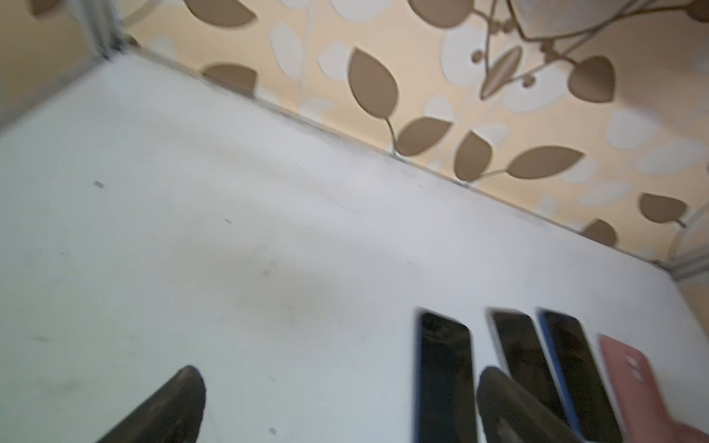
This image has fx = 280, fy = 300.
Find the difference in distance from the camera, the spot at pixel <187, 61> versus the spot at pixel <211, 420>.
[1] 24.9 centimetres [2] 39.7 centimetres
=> 1
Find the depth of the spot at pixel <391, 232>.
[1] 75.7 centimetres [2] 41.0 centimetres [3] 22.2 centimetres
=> 2
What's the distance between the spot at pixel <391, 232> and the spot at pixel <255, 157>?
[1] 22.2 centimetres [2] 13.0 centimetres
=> 1
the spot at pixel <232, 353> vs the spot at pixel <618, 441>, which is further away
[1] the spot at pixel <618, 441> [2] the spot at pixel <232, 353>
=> 1
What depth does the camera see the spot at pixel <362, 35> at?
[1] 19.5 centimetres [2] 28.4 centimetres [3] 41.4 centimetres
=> 3
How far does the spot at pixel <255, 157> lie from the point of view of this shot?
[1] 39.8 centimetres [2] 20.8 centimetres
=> 1
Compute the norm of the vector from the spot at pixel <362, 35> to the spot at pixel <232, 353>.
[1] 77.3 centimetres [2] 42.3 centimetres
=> 2
